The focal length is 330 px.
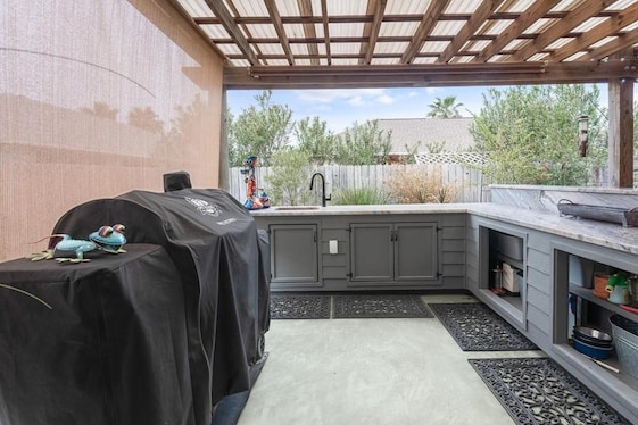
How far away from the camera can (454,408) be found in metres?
1.83

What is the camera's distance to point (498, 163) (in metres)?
6.37

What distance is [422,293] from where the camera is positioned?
12.0 ft

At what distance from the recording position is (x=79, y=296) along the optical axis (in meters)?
0.89

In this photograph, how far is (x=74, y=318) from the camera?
89 cm

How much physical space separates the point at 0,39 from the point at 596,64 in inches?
204

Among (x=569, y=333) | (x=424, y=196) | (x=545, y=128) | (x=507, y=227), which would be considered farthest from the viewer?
(x=545, y=128)

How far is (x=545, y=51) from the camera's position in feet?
12.0

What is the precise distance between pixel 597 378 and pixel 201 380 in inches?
81.7

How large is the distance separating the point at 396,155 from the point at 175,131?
266 inches

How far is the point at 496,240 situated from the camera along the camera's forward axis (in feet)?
10.8

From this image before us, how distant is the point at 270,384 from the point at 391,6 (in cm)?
308

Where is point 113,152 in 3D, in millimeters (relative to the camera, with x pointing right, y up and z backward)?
(-1245, 364, -2012)

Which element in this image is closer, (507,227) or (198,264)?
(198,264)

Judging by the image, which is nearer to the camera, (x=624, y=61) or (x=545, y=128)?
(x=624, y=61)

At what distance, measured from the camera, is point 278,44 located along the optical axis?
3.57 meters

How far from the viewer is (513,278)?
3.10 meters

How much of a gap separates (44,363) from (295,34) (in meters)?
3.32

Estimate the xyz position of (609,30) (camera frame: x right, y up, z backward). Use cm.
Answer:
(280, 176, -303)

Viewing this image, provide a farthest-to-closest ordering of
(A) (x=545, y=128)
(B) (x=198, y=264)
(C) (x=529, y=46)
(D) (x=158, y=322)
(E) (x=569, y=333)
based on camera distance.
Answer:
(A) (x=545, y=128) > (C) (x=529, y=46) > (E) (x=569, y=333) > (B) (x=198, y=264) > (D) (x=158, y=322)

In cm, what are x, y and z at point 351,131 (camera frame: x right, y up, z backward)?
(88, 216, -856)

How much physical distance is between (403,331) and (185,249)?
2.20 meters

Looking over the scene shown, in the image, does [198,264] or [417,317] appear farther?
[417,317]
